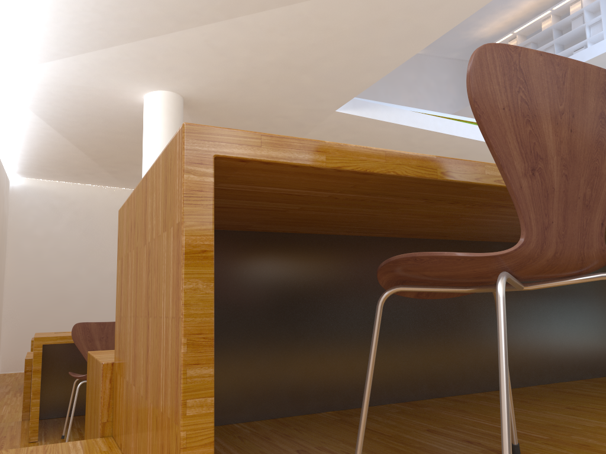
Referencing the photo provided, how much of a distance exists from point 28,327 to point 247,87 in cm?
582

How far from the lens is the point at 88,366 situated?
5.81 ft

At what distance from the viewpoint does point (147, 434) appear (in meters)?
0.95

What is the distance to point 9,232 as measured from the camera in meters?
8.72

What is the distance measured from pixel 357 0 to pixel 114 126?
3646 mm

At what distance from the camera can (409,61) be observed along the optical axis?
13.2 metres

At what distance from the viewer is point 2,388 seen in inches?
264

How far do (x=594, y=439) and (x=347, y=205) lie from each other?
31.2 inches

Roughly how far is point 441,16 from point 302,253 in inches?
150

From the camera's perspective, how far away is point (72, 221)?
30.1 feet

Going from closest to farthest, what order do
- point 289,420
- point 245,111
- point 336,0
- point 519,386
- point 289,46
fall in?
point 289,420
point 519,386
point 336,0
point 289,46
point 245,111

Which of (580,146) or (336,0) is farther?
(336,0)

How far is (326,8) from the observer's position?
4449 mm

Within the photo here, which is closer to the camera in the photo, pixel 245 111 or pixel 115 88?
pixel 115 88

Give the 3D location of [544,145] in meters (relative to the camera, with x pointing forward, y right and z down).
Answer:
(0.78, 0.36, -0.12)

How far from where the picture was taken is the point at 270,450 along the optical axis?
120cm

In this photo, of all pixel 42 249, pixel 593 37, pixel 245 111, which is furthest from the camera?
pixel 593 37

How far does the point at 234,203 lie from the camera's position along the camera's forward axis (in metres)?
1.18

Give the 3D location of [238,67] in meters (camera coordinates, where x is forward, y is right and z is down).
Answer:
(5.29, -0.65, -1.61)

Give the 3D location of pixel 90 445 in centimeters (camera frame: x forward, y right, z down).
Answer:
(129, -52, 54)

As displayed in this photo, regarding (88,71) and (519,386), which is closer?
(519,386)

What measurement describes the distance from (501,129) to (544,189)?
12 centimetres

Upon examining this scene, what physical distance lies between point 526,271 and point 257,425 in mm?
940
